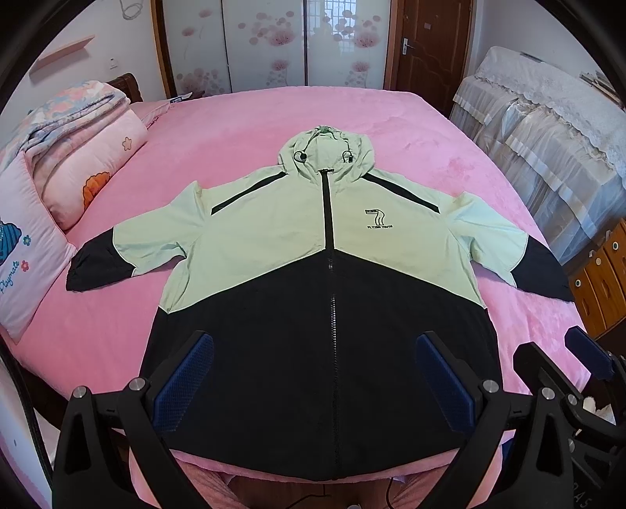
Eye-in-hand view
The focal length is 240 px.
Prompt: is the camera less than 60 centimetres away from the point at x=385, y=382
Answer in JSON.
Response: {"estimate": true}

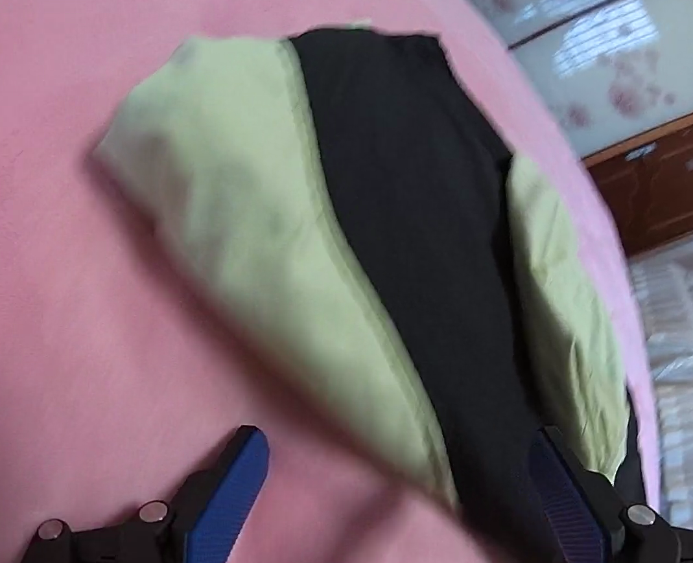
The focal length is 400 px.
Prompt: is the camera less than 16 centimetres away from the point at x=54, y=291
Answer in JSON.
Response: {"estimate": true}

